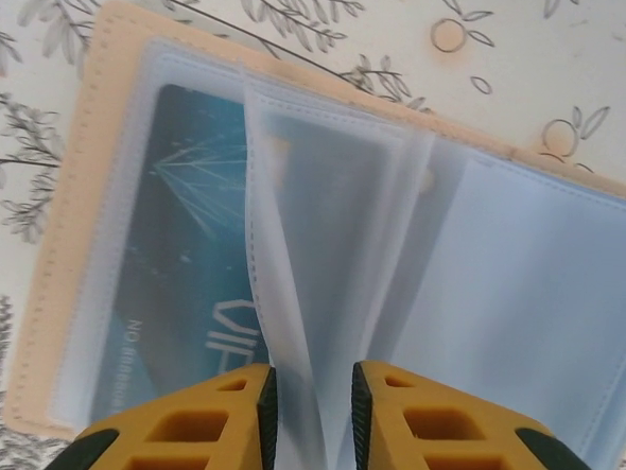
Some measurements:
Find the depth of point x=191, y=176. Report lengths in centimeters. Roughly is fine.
10 centimeters
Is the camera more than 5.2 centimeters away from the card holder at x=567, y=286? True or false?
true
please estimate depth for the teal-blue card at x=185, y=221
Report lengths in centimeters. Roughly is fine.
10 centimeters
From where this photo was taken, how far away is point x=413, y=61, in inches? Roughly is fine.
4 inches
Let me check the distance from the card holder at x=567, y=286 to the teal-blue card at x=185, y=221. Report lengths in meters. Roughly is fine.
0.10 meters
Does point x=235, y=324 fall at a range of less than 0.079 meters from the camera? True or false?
false
